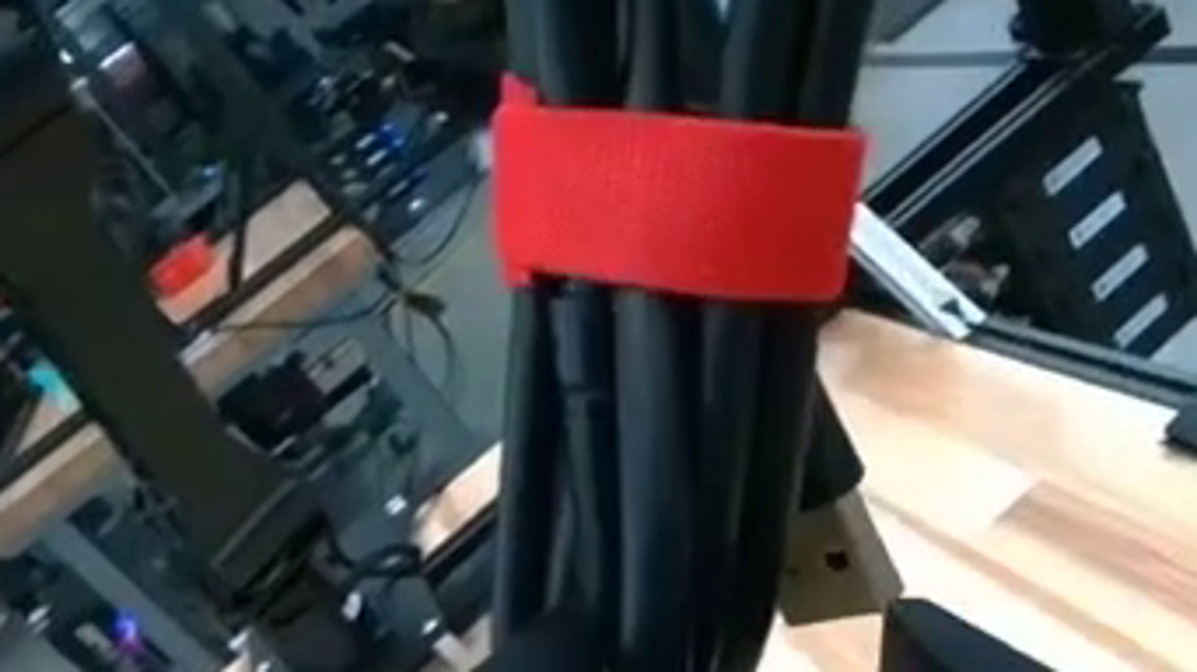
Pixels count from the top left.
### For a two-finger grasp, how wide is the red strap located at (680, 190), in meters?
0.013 m.

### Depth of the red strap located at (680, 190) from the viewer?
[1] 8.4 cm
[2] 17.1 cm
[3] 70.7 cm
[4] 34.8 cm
1

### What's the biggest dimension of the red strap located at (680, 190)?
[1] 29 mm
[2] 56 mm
1

